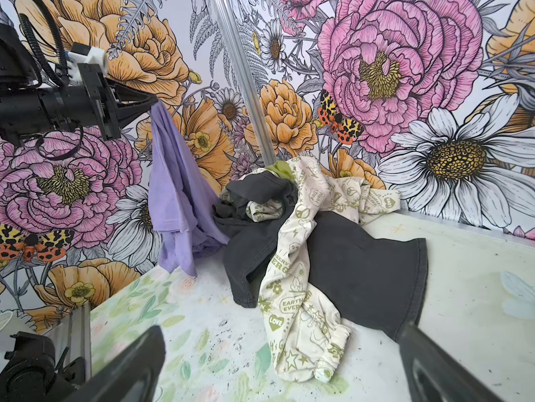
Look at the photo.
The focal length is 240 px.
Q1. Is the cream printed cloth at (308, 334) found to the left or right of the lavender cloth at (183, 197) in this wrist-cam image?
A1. right

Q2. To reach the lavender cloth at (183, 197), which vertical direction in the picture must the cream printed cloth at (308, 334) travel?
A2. up

